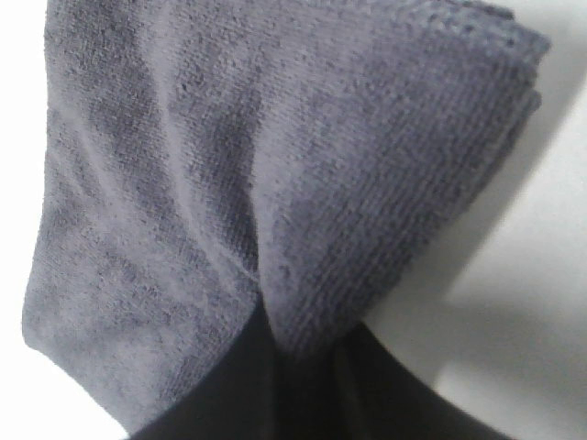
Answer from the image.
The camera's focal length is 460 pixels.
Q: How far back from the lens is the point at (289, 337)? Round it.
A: 9 centimetres.
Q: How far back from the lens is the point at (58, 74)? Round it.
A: 14 centimetres.
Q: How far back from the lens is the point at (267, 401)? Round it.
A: 7 centimetres.
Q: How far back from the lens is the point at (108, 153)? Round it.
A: 13 centimetres.
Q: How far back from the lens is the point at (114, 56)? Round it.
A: 13 centimetres.
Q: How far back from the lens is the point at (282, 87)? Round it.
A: 9 centimetres.
